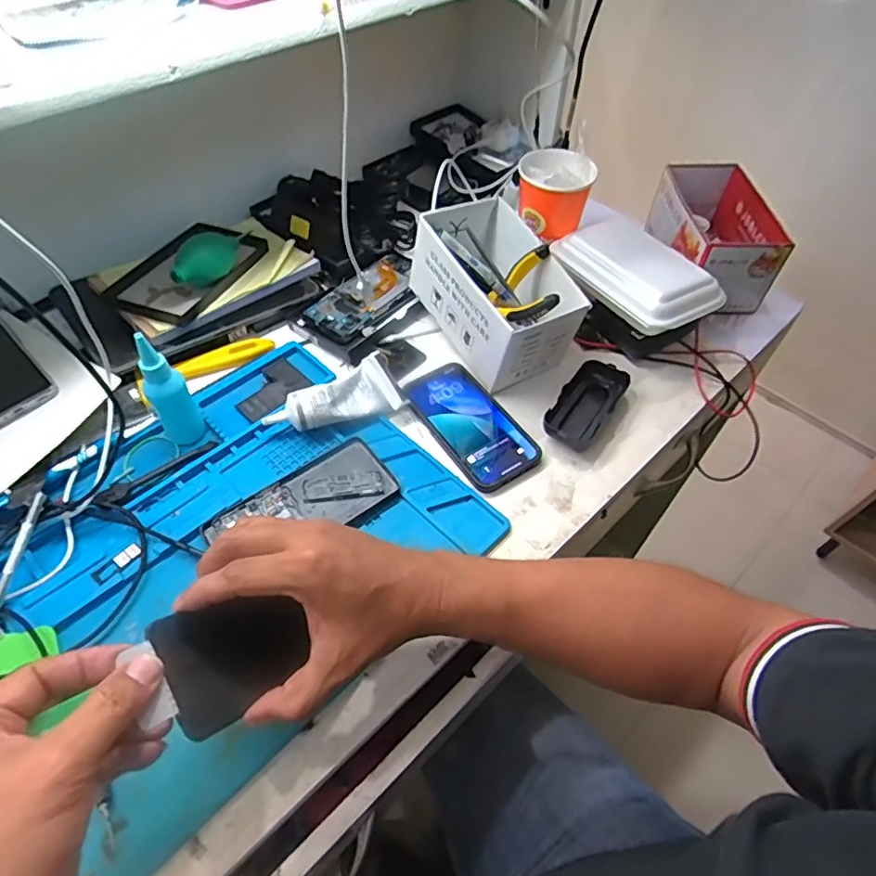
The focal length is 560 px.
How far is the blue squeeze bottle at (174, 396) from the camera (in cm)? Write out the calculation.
Edge pixels: (136, 332), (193, 444)
Physical span parallel to the image plane ≈ 11.3 cm
Span in the image = √((193 − 136)² + (444 − 332)²) = 126 px
Distance = focal length × physical span ÷ span in the image = 560 × 11.3 ÷ 126 = 50.2 cm
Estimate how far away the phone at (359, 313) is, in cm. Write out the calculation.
Edge pixels: (315, 331), (410, 263)
Physical span parallel to the image plane ≈ 13.8 cm
Span in the image = √((410 − 315)² + (331 − 263)²) = 117 px
Distance = focal length × physical span ÷ span in the image = 560 × 13.8 ÷ 117 = 66.1 cm
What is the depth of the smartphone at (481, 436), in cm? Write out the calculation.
Edge pixels: (429, 373), (516, 478)
Physical span parallel to the image plane ≈ 13.6 cm
Span in the image = √((516 − 429)² + (478 − 373)²) = 136 px
Distance = focal length × physical span ÷ span in the image = 560 × 13.6 ÷ 136 = 56.0 cm
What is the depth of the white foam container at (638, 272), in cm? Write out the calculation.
Edge pixels: (580, 227), (702, 318)
Physical span parallel to the image plane ≈ 16.3 cm
Span in the image = √((702 − 580)² + (318 − 227)²) = 152 px
Distance = focal length × physical span ÷ span in the image = 560 × 16.3 ÷ 152 = 60.1 cm
